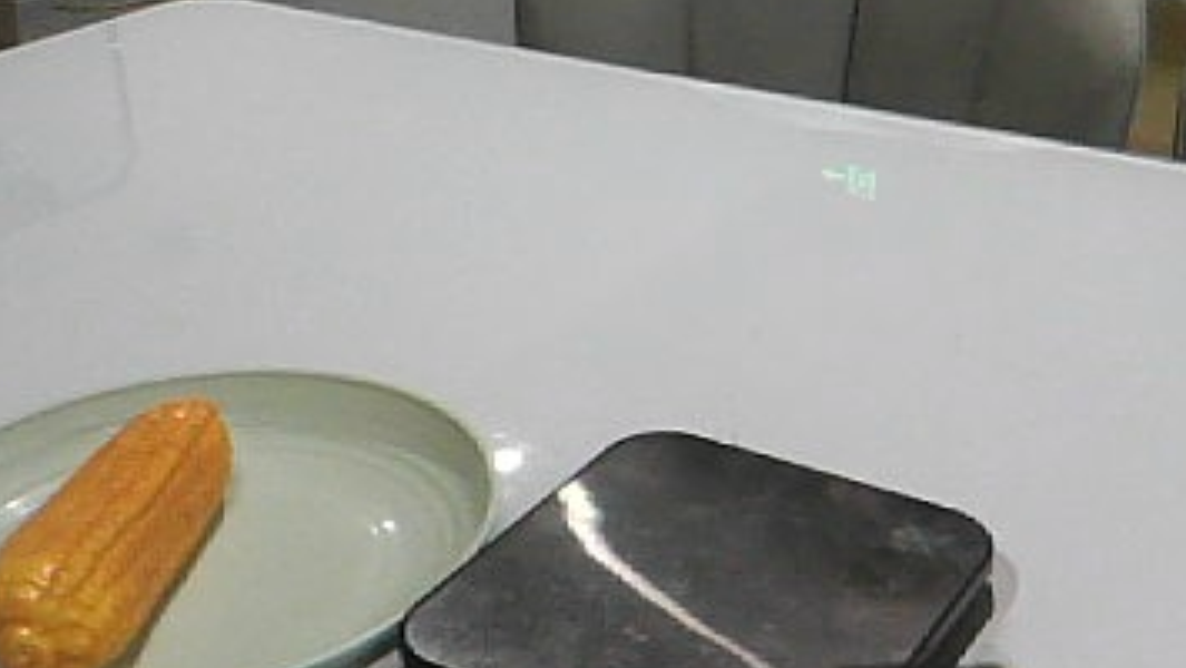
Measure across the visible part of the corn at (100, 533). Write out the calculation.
Physical size ≈ 4.8 cm
Edges: (57, 490), (166, 598)
Size in pixels = √((166 − 57)² + (598 − 490)²) = 153 px
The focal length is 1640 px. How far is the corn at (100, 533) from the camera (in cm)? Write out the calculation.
Depth = focal length × physical size ÷ size in pixels = 1640 × 4.8 ÷ 153 = 51.5 cm
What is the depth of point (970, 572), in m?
0.485
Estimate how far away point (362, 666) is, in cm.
47.3
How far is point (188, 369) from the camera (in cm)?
68.1
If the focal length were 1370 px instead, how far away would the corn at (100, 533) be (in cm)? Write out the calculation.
Depth = focal length × physical size ÷ size in pixels = 1370 × 4.8 ÷ 153 = 43.0 cm
